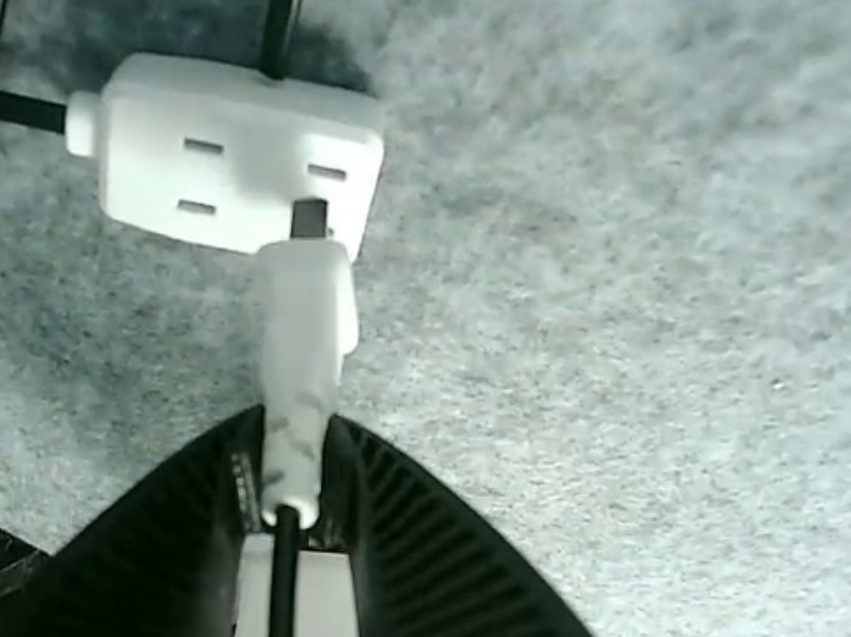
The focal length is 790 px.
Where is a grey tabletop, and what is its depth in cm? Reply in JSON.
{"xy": [653, 309], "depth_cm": 18.4}
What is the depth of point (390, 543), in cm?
10.0
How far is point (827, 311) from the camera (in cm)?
18.2
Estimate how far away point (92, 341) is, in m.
0.196
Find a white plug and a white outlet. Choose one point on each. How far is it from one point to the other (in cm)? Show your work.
White plug: pixel (304, 332), depth ≈ 12.5 cm
White outlet: pixel (216, 158), depth ≈ 14.2 cm
Difference in the image plane ≈ 3.5 cm
Depth difference = 14.2 - 12.5 = 1.7 cm
Total distance = sqrt(difference in the image plane^2 + depth difference^2) = sqrt(3.5^2 + 1.7^2) = 3.9 cm
